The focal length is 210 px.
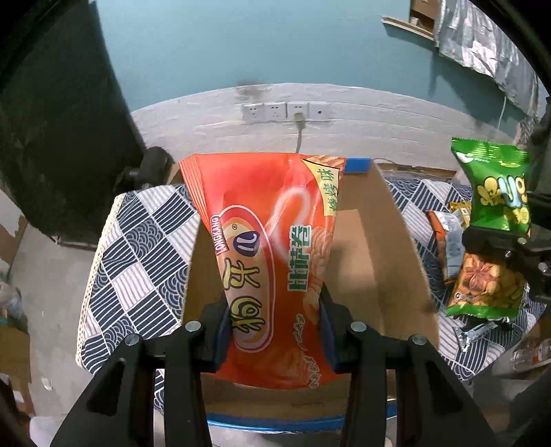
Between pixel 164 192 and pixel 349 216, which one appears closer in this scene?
pixel 349 216

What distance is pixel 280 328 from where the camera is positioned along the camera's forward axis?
0.097 meters

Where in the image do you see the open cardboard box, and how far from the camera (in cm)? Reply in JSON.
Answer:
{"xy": [375, 248], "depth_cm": 28.1}

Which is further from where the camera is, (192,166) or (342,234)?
(342,234)

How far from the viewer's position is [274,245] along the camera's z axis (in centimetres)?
10.2

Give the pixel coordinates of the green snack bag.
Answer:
[496,192]

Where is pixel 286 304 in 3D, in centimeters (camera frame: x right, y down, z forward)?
(0.6, 3.5, 9.9)

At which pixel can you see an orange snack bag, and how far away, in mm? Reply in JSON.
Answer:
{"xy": [271, 254], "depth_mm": 101}

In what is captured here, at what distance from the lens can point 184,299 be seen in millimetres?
175

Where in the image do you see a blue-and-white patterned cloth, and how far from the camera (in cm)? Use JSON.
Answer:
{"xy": [137, 248], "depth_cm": 34.4}

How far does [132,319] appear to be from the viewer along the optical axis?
271 mm

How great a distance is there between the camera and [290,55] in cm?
52.8

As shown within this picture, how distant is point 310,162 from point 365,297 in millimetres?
231

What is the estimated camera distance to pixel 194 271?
0.203 meters

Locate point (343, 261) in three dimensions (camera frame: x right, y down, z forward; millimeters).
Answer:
(103, 44, 302)

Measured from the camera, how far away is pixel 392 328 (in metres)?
0.213

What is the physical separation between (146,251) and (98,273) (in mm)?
119

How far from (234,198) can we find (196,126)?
847mm

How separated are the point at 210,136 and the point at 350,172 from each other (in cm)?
73.2

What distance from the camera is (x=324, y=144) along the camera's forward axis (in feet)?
2.790

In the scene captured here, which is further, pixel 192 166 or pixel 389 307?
pixel 389 307
